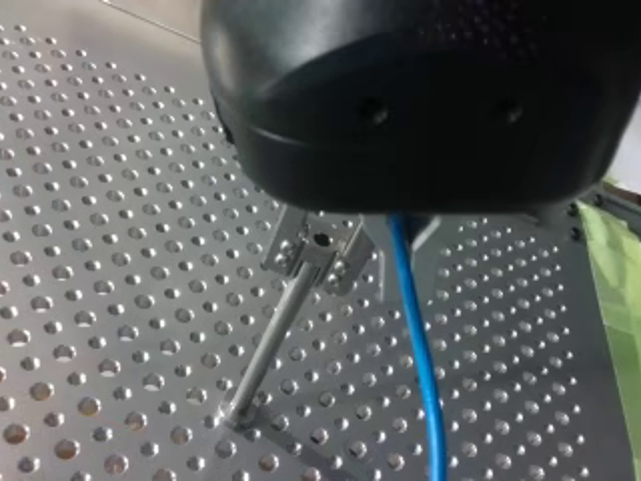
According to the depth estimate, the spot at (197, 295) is 31.9 cm from the camera.
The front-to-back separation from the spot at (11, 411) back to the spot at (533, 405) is 9.2 cm.
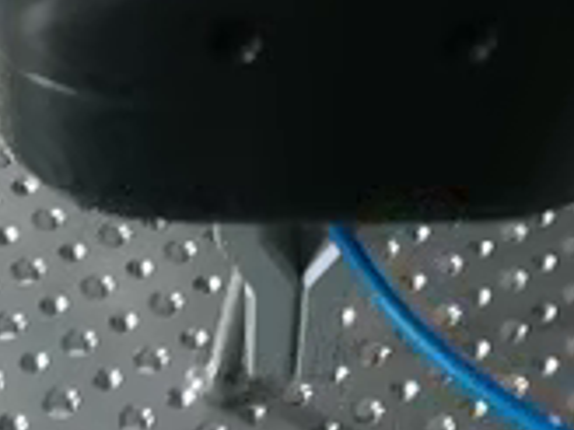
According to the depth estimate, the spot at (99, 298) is 29.5 cm from the camera.
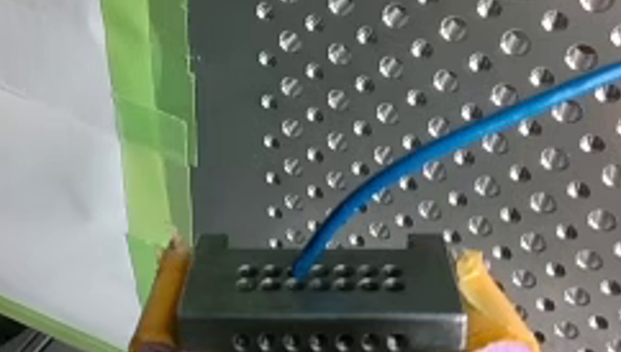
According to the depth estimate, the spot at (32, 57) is 36.5 cm from the camera.
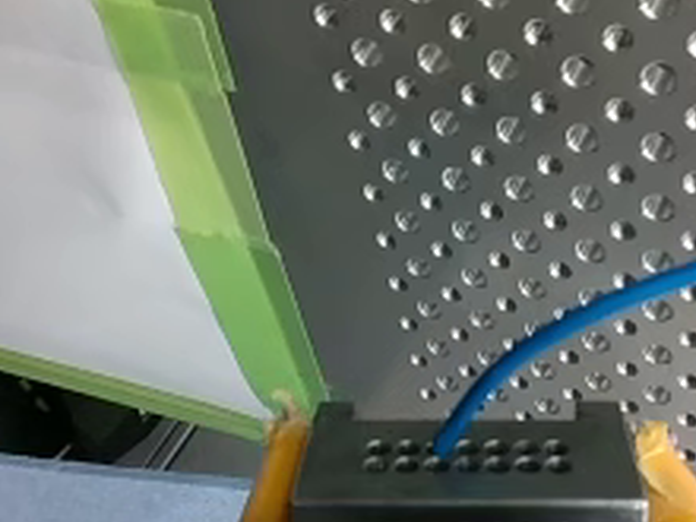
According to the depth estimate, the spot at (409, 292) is 33.0 cm from the camera.
